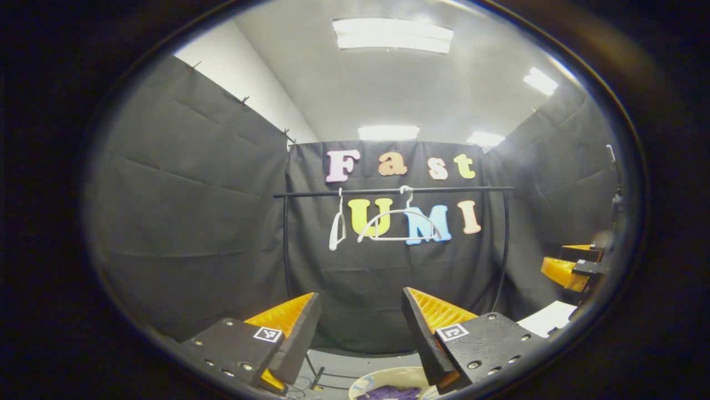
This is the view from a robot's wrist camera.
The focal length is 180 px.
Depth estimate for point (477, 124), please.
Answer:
2.00m
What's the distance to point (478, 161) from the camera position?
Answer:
1.23m
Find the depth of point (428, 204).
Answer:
1.21m
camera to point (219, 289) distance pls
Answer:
0.57m
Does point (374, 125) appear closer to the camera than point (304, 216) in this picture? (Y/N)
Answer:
N
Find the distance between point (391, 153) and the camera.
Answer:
1.34m
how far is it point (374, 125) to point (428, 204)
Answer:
2.00m
